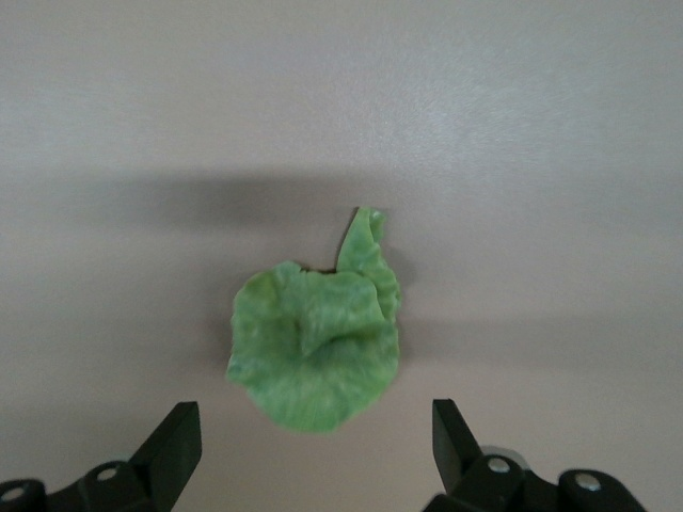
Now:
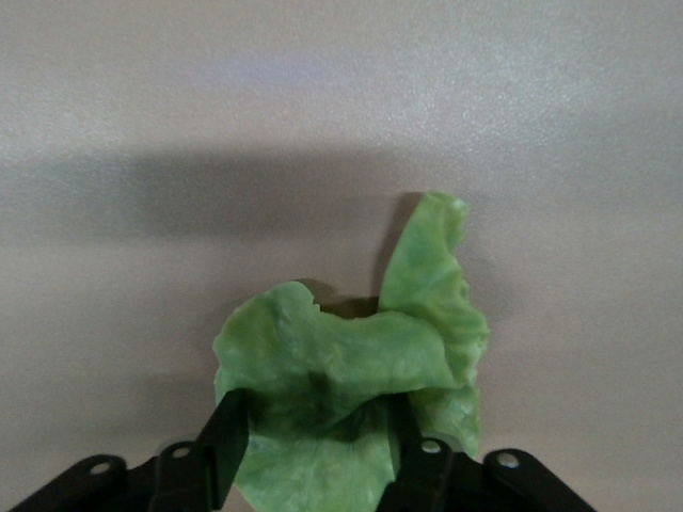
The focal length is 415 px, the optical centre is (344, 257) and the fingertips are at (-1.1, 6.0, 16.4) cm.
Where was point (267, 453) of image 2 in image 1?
[264, 369]
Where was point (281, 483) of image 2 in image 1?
[270, 386]
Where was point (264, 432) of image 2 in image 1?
[263, 356]
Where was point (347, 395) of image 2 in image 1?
[319, 332]
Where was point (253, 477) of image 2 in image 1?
[254, 384]
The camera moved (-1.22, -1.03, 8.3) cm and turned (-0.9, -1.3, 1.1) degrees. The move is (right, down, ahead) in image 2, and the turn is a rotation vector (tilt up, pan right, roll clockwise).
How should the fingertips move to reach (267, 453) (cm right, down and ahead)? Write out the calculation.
In image 1: (264, 369)
Lens distortion: small
With the camera's turn undone = (264, 369) rotated by (0.9, 1.3, -1.1) degrees = (276, 363)
Disparity in y = 363 - 453 = -90 px
Pixels from centre = 363 - 257 = 106 px
Depth = (focal length × move down - pixels from centre × move ahead) / disparity = (415 × (-1.03) - 106 × 8.3) / (-90) = (-427.45 - 879.8) / (-90) = -1307.25 / (-90) = 14.5 cm
Right of the camera = (x - centre x) × depth / focal length = (267 - 344) × 14.5 / 415 = -2.7 cm
Down from the camera = (y - centre y) × depth / focal length = (453 - 257) × 14.5 / 415 = 6.8 cm
Offset = (right, down, depth) - fingertips = (-2.7, 6.8, 14.5) - (-1.1, 6.0, 16.4) = (-1.6, 0.8, -1.9) cm
Between the fingers? yes
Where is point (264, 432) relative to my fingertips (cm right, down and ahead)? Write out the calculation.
In image 1: (263, 356)
Lens distortion: small
With the camera's turn undone = (263, 356) rotated by (0.9, 1.3, -1.1) degrees = (275, 350)
Disparity in y = 350 - 432 = -82 px
Pixels from centre = 350 - 257 = 93 px
Depth = (focal length × move down - pixels from centre × move ahead) / disparity = (415 × (-1.03) - 93 × 8.3) / (-82) = (-427.45 - 771.9) / (-82) = -1199.35 / (-82) = 14.6 cm
Right of the camera = (x - centre x) × depth / focal length = (264 - 344) × 14.6 / 415 = -2.8 cm
Down from the camera = (y - centre y) × depth / focal length = (432 - 257) × 14.6 / 415 = 6.2 cm
Offset = (right, down, depth) - fingertips = (-2.8, 6.2, 14.6) - (-1.1, 6.0, 16.4) = (-1.7, 0.2, -1.8) cm
Between the fingers? yes
